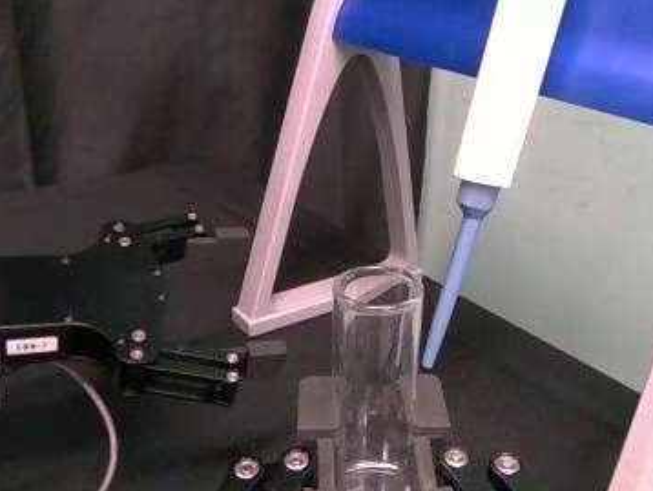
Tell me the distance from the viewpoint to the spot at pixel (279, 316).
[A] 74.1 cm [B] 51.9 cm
[B] 51.9 cm
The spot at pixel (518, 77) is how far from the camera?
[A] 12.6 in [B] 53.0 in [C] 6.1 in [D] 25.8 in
[A] 12.6 in
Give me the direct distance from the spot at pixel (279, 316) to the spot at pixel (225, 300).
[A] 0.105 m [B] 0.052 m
[B] 0.052 m
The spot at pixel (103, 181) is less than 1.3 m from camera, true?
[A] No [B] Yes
[B] Yes
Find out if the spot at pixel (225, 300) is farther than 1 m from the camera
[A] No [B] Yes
[A] No
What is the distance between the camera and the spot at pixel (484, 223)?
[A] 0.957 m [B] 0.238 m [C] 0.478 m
[A] 0.957 m
